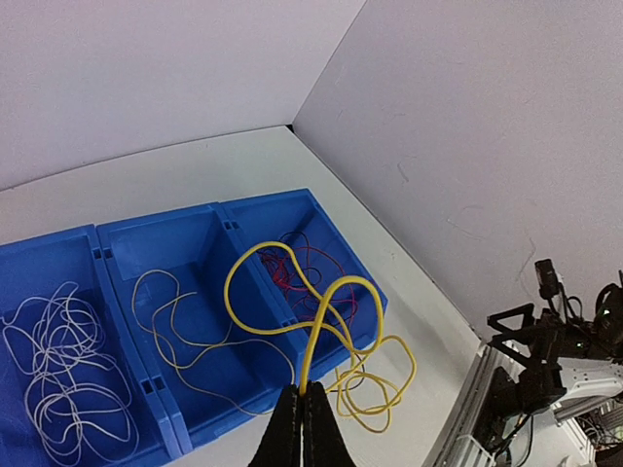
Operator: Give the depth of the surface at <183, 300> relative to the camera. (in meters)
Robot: It's roughly 0.407 m from the lens.
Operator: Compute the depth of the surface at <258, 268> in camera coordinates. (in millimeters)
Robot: Somewhere near 364 mm.
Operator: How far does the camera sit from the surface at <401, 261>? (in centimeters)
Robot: It's 68.5 cm away.
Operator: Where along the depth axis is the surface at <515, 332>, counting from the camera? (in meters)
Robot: Its depth is about 0.359 m.
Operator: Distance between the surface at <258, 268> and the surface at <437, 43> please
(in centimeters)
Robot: About 56.1 cm, straight-line.
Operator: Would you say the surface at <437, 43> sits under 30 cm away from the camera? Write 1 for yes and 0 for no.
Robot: 0
